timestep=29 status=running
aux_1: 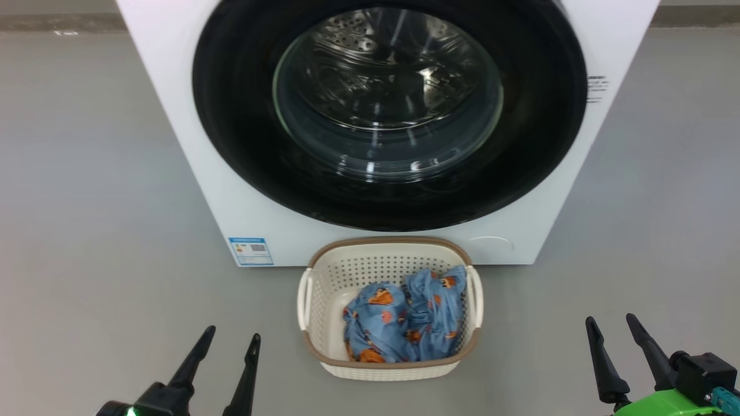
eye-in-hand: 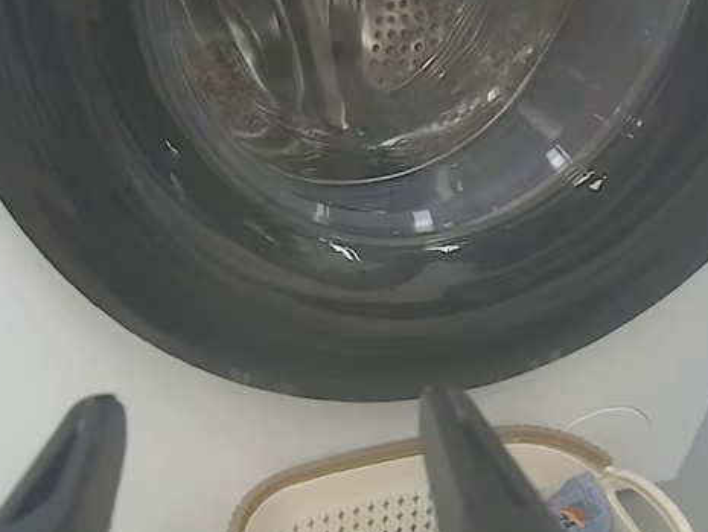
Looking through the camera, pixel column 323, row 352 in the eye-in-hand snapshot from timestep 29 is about 44.6 centimeters away.
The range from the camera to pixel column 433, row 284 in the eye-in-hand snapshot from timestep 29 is 45.6 centimeters.
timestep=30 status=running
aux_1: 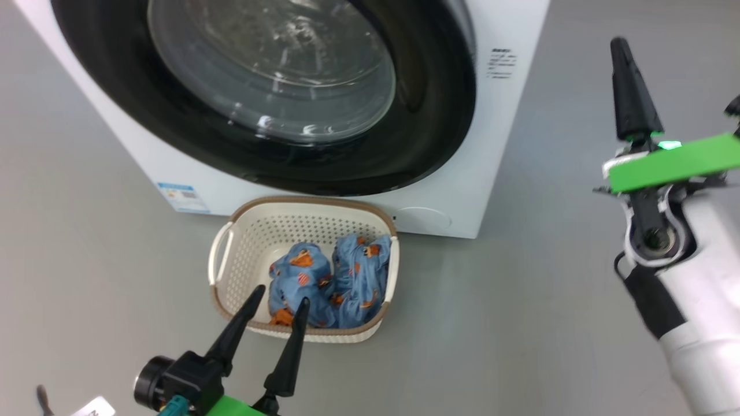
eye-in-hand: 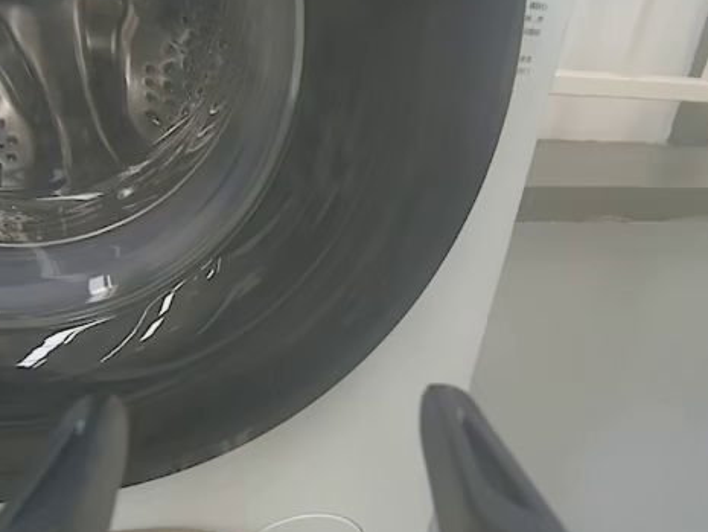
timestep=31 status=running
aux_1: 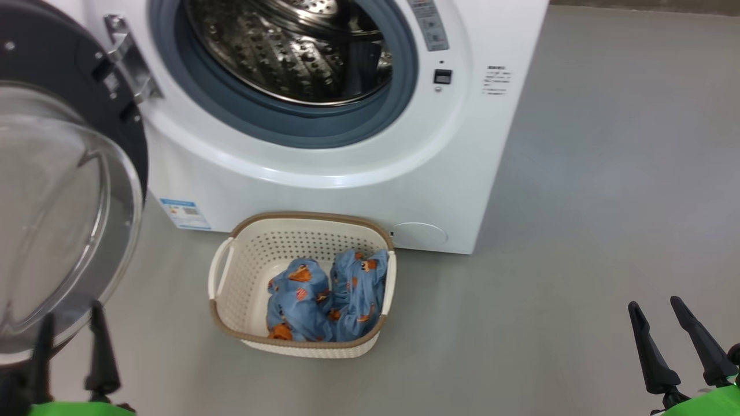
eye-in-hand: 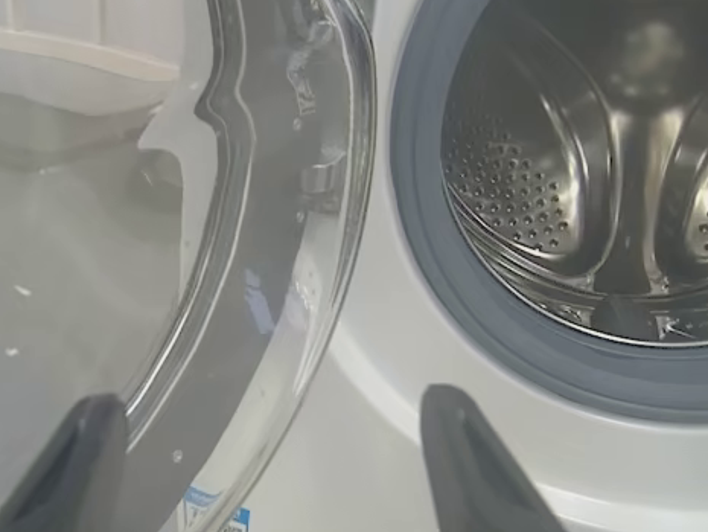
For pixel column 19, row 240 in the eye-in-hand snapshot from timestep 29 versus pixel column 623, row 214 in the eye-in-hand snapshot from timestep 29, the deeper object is pixel column 623, row 214 in the eye-in-hand snapshot from timestep 29.
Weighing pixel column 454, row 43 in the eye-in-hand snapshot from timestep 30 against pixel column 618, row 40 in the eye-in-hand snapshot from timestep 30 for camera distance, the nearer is pixel column 454, row 43 in the eye-in-hand snapshot from timestep 30.
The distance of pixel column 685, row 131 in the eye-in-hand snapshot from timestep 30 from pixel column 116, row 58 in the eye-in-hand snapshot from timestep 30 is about 153.2 centimeters.
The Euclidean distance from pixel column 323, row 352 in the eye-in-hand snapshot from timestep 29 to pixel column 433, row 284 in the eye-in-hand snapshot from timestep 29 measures 7.8 centimeters.
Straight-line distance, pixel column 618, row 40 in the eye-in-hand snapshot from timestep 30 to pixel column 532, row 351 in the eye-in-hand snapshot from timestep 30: 75.6 centimeters.
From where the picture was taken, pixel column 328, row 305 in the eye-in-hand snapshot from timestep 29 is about 43.7 centimeters away.
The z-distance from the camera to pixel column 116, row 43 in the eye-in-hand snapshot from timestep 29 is 35.1 centimeters.
